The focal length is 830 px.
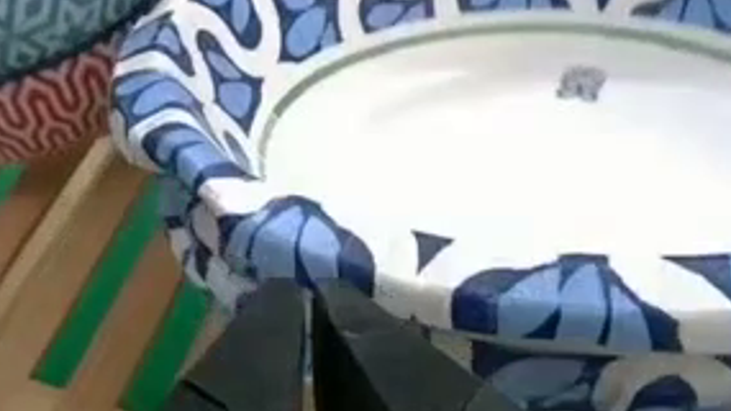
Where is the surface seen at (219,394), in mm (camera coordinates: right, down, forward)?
(-13, 16, 72)

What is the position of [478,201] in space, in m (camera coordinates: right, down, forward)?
(0.024, -0.001, 0.190)

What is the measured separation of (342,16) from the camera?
8.70 inches

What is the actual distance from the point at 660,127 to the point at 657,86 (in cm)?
1.4

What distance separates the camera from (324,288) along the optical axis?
10.3cm

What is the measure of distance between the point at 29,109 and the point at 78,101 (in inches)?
0.54

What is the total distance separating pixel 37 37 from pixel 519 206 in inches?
4.91

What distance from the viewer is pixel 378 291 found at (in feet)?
0.39

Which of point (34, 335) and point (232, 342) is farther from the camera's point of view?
point (34, 335)

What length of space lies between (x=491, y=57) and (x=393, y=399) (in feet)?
0.54

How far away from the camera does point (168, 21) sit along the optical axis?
0.19 m

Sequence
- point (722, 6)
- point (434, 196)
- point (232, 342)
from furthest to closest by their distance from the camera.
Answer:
1. point (722, 6)
2. point (434, 196)
3. point (232, 342)

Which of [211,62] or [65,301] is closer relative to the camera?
[211,62]

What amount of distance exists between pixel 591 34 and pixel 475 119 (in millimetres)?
45

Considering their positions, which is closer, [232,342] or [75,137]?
[232,342]

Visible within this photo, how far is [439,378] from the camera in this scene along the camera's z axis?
0.259 feet

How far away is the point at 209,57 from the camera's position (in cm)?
19.3

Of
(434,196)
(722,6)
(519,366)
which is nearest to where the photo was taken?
(519,366)

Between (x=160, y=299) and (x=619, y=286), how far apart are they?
0.15 m

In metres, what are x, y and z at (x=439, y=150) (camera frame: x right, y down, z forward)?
(0.017, -0.013, 0.202)

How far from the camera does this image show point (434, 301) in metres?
0.12

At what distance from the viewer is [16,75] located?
8.16 inches

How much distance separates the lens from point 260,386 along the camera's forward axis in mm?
74
